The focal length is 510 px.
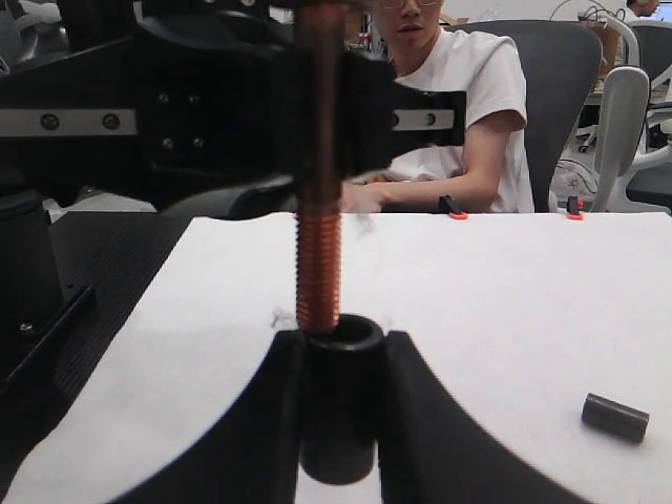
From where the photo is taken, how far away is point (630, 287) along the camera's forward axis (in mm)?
472

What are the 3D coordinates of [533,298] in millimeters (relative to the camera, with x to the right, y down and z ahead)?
(167, 61, 450)

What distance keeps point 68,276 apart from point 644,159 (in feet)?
5.52

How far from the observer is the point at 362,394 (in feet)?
0.34

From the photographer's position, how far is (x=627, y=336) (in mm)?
398

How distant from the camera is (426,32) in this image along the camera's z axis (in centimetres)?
92.7

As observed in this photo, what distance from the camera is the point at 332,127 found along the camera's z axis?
0.289ft

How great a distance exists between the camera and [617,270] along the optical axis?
0.50 m

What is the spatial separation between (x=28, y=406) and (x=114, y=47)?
27.7 centimetres

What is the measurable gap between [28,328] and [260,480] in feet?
1.21

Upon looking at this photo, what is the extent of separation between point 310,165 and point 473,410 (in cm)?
27.6

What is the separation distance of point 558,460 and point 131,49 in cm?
28.8

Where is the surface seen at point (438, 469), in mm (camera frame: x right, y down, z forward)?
(13, 31, 67)

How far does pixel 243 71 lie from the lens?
91 millimetres

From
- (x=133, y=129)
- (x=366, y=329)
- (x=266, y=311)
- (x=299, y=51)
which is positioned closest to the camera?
(x=299, y=51)

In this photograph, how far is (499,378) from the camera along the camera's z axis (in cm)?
34.9

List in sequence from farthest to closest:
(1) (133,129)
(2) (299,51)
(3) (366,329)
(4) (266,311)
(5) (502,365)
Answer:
(4) (266,311)
(5) (502,365)
(1) (133,129)
(3) (366,329)
(2) (299,51)

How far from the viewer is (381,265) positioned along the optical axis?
1.668 ft

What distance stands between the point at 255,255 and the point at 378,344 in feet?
1.41

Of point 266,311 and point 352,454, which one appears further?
point 266,311

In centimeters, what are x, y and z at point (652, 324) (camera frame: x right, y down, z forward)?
(24.9, 7.7, 41.4)

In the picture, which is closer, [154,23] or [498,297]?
[154,23]

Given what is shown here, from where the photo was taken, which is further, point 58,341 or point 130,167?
point 58,341
